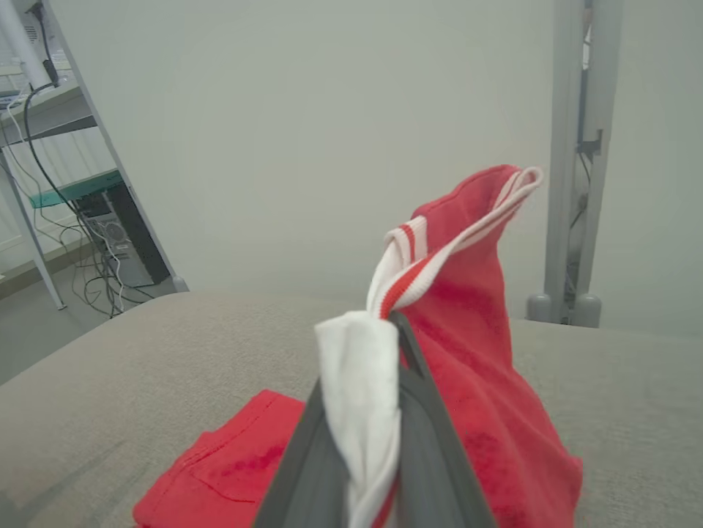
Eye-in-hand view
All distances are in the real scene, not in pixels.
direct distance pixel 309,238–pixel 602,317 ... 58.4 cm
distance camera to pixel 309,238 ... 80.4 cm
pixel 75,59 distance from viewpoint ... 89.6 cm
